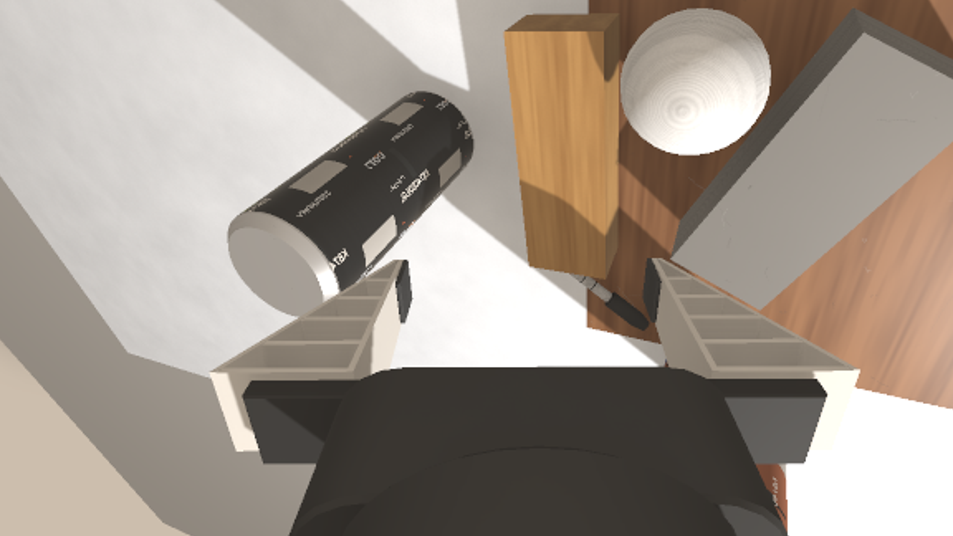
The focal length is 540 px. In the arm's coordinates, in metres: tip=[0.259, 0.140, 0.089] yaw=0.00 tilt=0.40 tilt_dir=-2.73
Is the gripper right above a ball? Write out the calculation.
Ball: at (695, 81)
Spot straight below the gripper: (590, 164)
Gap right in the image ≈ 0.040 m
Gap up in the image ≈ 0.055 m
Image right, in the arm's axes = (cos(yaw), sin(yaw)) = (cos(0.00), sin(0.00)) = (1.000, 0.000)
Image up, in the arm's axes = (-sin(yaw), cos(yaw)) = (0.000, 1.000)
Move = gap right × image right + gap up × image up = 0.040 × (1.000, 0.000) + 0.055 × (0.000, 1.000) = (0.040, 0.055) m
Target = tip + move = (0.259, 0.140) + (0.040, 0.055) = (0.299, 0.195) m
Length of the move = √(0.040² + 0.055²) = 0.068 m
Lined up (within 0.02 m)? 0.068 ≥ 0.02, so no
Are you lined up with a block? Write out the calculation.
Block: at (566, 138)
Spot straight below the gripper: (590, 164)
Gap right in the image ≈ -0.012 m
Gap up in the image ≈ 0.012 m
Image right, in the arm's axes = (cos(yaw), sin(yaw)) = (cos(0.00), sin(0.00)) = (1.000, 0.000)
Image up, in the arm's axes = (-sin(yaw), cos(yaw)) = (0.000, 1.000)
Move = gap right × image right + gap up × image up = -0.012 × (1.000, 0.000) + 0.012 × (0.000, 1.000) = (-0.012, 0.012) m
Target = tip + move = (0.259, 0.140) + (-0.012, 0.012) = (0.247, 0.152) m
Length of the move = √((-0.012)² + 0.012²) = 0.017 m
Lined up (within 0.02 m)? 0.017 < 0.02, so yes
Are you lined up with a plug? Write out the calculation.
Plug: at (616, 303)
Spot straight below the gripper: (590, 164)
Gap right in the image ≈ 0.018 m
Gap up in the image ≈ -0.102 m
Image right, in the arm's axes = (cos(yaw), sin(yaw)) = (cos(0.00), sin(0.00)) = (1.000, 0.000)
Image up, in the arm's axes = (-sin(yaw), cos(yaw)) = (0.000, 1.000)
Move = gap right × image right + gap up × image up = 0.018 × (1.000, 0.000) + (-0.102) × (0.000, 1.000) = (0.018, -0.102) m
Target = tip + move = (0.259, 0.140) + (0.018, -0.102) = (0.277, 0.038) m
Length of the move = √(0.018² + (-0.102)²) = 0.104 m
Lined up (within 0.02 m)? 0.104 ≥ 0.02, so no
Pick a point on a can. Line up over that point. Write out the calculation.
Can: at (349, 204)
Spot straight below the gripper: (590, 164)
Gap right in the image ≈ -0.081 m
Gap up in the image ≈ 0.005 m (as if seen from straight overhead; perspective puts the point's pixel below the landing spot)
Image right, in the arm's axes = (cos(yaw), sin(yaw)) = (cos(0.00), sin(0.00)) = (1.000, 0.000)
Image up, in the arm's axes = (-sin(yaw), cos(yaw)) = (0.000, 1.000)
Move = gap right × image right + gap up × image up = -0.081 × (1.000, 0.000) + 0.005 × (0.000, 1.000) = (-0.081, 0.005) m
Target = tip + move = (0.259, 0.140) + (-0.081, 0.005) = (0.178, 0.145) m
Length of the move = √((-0.081)² + 0.005²) = 0.081 m
Already lined up (within 0.02 m)? 0.081 ≥ 0.02, so no
